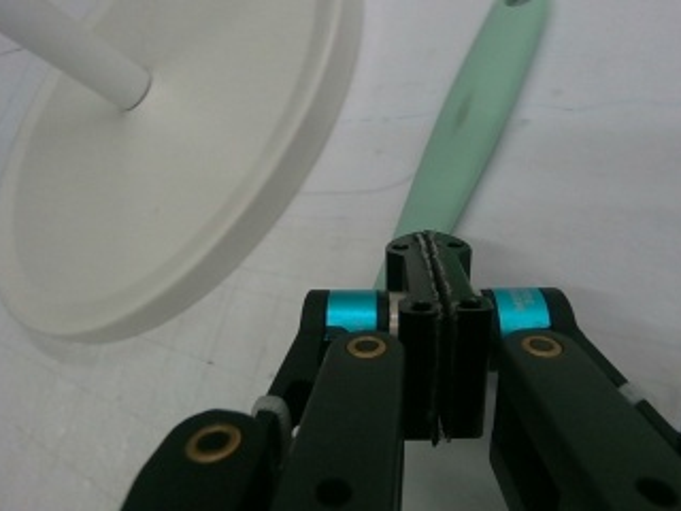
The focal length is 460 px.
Depth of pixel [430, 460] from the viewer?
A. 39 mm B. 61 mm C. 96 mm

C

I'd like the distance from the camera to pixel [30, 145].
A. 249 mm B. 160 mm

A

Range to pixel [524, 467]?
A. 34 mm B. 64 mm

B

In this picture, how far from the camera is pixel [271, 271]?
A. 209 mm B. 142 mm

B

Depth estimate for pixel [92, 409], please.
A. 460 mm B. 277 mm C. 167 mm

C

Say the depth of pixel [399, 71].
A. 73 mm B. 140 mm

B

What's the range from the camera to pixel [32, 75]?
A. 318 mm B. 667 mm C. 1400 mm D. 152 mm

A

